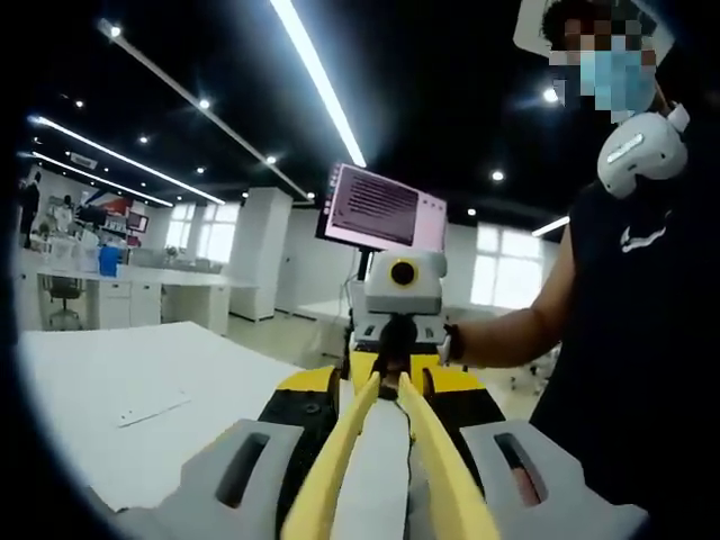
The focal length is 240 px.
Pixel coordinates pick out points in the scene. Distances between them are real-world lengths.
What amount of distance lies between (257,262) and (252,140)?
2192 mm

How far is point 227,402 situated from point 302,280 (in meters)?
4.594

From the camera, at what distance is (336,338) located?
2.763 meters

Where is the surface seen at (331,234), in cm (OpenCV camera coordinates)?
(-17.9, -12.1, 89.0)

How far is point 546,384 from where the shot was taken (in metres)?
2.257

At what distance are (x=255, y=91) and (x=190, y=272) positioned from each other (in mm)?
2955

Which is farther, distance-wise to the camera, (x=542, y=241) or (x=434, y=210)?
(x=542, y=241)

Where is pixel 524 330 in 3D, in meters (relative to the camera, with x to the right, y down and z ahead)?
(0.238, 0.104, 0.325)

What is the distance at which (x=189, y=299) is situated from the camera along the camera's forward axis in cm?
246.3

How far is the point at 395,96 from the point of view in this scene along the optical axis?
6.611ft

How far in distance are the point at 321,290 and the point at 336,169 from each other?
416.7 cm

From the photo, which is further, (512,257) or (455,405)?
(512,257)

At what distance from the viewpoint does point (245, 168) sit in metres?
3.693

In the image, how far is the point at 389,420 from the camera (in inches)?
23.47

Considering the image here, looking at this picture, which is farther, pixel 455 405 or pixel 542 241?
pixel 542 241

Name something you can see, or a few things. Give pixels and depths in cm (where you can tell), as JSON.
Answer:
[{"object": "white headset", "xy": [641, 152]}, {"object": "monitor", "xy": [380, 208], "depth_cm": 99.3}, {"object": "flat pale slip", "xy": [152, 407]}]

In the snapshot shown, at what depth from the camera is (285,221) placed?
15.051 ft

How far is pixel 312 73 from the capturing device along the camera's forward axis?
4.302ft
